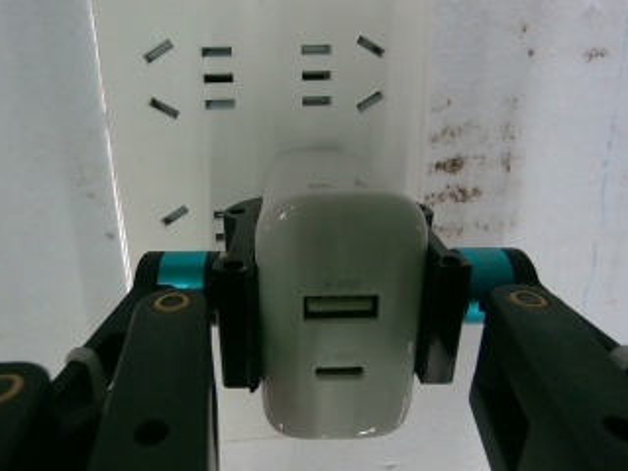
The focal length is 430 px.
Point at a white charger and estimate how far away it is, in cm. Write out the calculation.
Location: (342, 324)
Opposite edges: (260, 295), (420, 295)
Apparent size = 420 - 260 = 160 px
Actual size: about 3.1 cm
Distance = focal length * actual size / apparent size = 430 * 3.1 / 160 = 8.3 cm
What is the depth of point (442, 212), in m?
0.153
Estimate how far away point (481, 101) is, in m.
0.144
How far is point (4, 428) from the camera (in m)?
0.050
